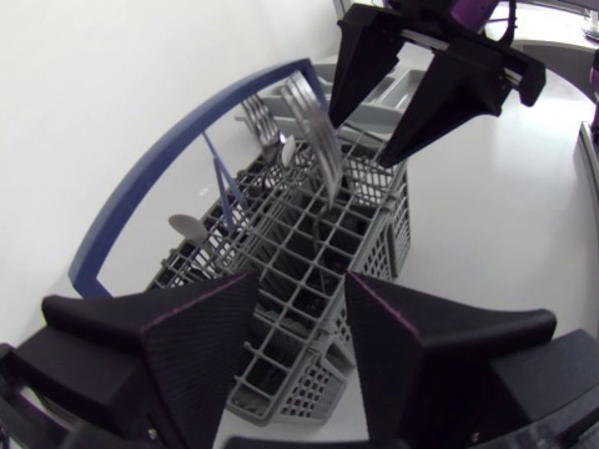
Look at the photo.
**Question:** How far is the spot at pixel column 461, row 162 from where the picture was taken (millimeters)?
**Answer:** about 344 millimeters

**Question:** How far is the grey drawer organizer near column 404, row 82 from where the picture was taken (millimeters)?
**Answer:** about 500 millimeters

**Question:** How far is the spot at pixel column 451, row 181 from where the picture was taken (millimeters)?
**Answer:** about 329 millimeters

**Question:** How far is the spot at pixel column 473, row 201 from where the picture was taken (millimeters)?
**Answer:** about 297 millimeters

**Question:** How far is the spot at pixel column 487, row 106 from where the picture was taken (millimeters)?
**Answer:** about 125 millimeters

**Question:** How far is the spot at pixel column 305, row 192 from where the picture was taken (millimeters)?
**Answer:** about 225 millimeters

